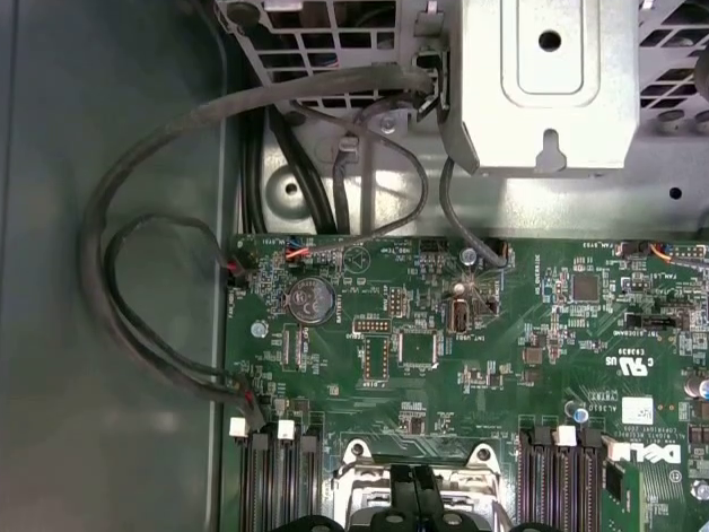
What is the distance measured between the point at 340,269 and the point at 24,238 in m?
0.129

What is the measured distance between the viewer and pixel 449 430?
0.198m

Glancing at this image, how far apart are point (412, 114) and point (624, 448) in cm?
17.3

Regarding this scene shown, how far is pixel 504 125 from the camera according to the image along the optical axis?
0.406 ft

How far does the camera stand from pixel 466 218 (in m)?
0.217

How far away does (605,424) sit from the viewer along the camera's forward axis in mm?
194

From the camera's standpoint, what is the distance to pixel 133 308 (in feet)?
0.443

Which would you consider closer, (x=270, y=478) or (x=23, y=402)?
(x=23, y=402)

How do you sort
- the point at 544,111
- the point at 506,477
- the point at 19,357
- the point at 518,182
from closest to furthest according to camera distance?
1. the point at 19,357
2. the point at 544,111
3. the point at 506,477
4. the point at 518,182

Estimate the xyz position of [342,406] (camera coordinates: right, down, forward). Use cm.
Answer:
(-0.5, 6.3, 20.2)

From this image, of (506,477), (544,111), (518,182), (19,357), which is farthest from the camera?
(518,182)

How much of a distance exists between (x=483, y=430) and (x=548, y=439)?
0.028 m

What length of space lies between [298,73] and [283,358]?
12.3 cm

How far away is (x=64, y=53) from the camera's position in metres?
0.105

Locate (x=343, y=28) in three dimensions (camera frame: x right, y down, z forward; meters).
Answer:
(-0.004, -0.080, 0.152)

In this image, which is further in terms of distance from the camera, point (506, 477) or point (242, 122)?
point (242, 122)

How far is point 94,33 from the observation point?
116 millimetres

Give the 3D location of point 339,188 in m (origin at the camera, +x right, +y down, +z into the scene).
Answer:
(-0.008, -0.039, 0.223)

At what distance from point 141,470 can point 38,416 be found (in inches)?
2.15

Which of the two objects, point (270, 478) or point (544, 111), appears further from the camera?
point (270, 478)

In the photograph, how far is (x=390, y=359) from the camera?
7.95 inches

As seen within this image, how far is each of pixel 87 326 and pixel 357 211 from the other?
0.136 meters

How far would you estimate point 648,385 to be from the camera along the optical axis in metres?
0.194
